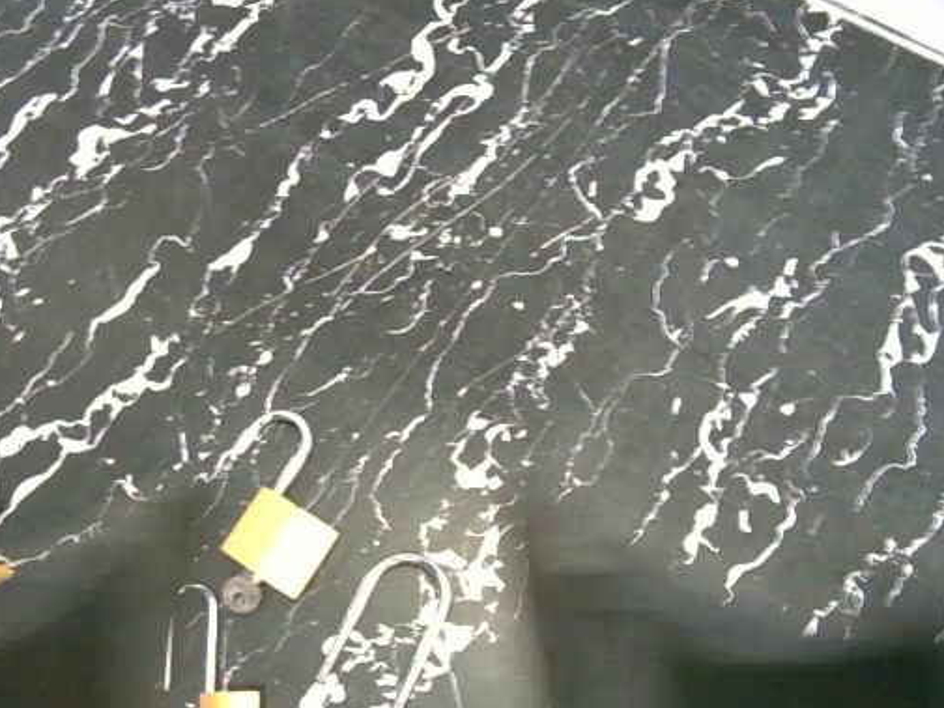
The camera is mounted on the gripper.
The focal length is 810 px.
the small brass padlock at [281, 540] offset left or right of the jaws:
left: 5 cm
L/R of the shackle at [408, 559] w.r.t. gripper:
right
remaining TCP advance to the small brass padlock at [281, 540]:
12 cm
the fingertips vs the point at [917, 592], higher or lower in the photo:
higher
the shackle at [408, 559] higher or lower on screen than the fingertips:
lower
